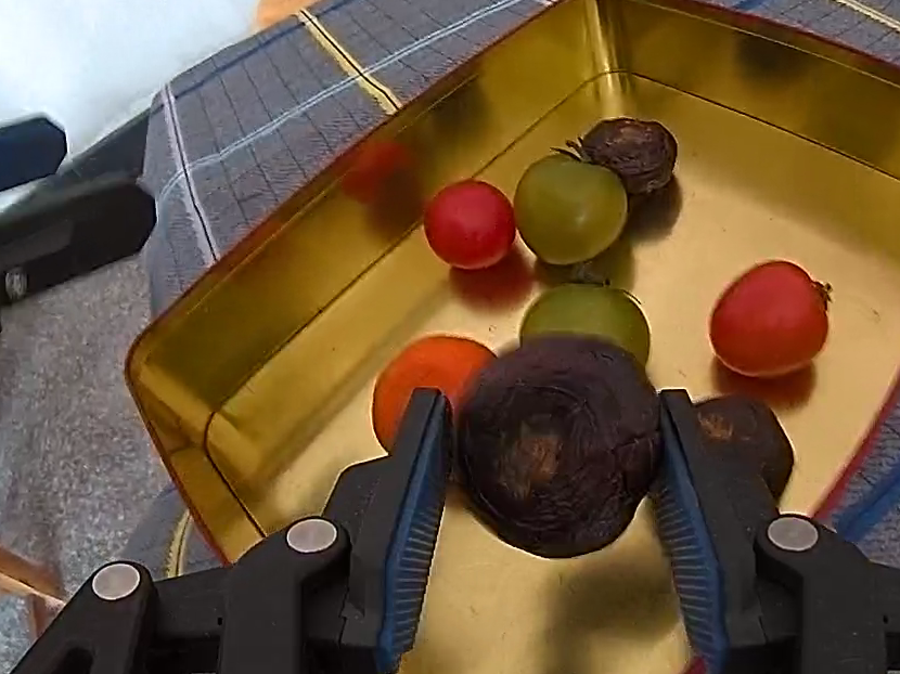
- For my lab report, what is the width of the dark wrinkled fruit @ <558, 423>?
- Roughly 3.3 cm.
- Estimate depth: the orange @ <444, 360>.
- Roughly 17.3 cm.
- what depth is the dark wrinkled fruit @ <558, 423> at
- Roughly 10.0 cm.
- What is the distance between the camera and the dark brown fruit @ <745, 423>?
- Roughly 15.2 cm.
